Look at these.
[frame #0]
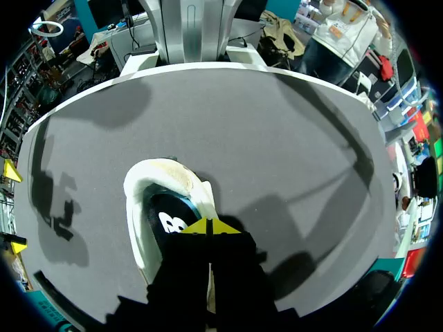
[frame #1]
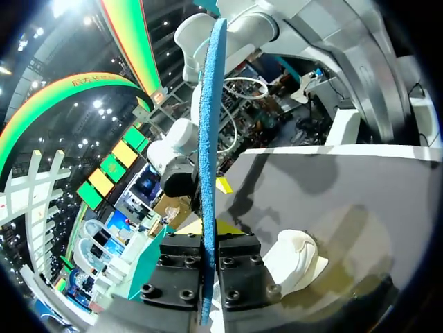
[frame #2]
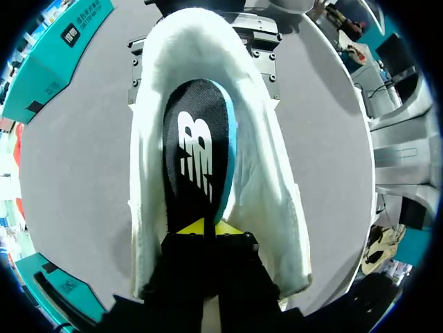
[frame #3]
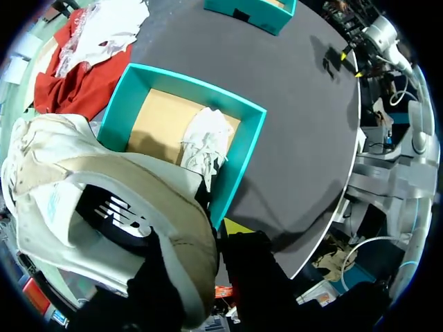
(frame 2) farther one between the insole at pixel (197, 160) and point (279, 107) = point (279, 107)
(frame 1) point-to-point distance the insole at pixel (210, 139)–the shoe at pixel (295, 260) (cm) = 21.1
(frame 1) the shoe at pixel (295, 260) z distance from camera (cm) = 15.8
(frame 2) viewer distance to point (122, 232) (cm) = 14.3
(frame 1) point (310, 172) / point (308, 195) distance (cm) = 8.6
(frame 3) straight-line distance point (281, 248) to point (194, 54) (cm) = 77.6
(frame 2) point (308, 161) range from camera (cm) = 16.2
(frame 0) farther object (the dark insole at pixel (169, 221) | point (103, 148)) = point (103, 148)
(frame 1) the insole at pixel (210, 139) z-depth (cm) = 7.4
